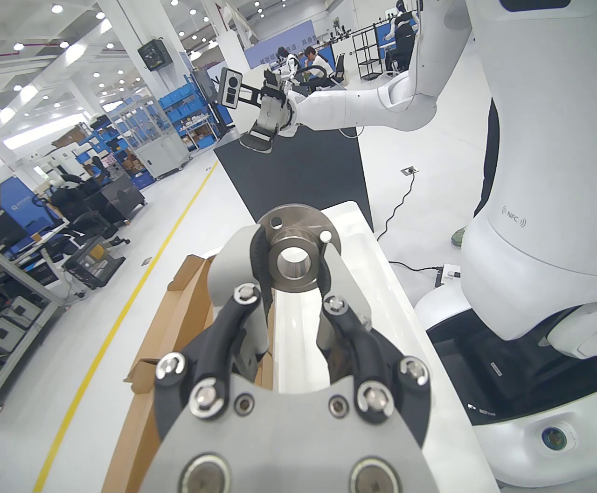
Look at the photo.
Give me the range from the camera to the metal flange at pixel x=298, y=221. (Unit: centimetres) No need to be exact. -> About 14 cm
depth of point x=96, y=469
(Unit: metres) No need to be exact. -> About 1.05 m
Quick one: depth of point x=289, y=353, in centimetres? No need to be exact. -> About 44 cm
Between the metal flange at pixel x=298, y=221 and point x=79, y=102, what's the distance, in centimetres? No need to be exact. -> About 804 cm
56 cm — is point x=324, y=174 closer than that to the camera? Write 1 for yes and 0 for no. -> 0
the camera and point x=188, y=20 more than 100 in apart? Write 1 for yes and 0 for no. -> 1
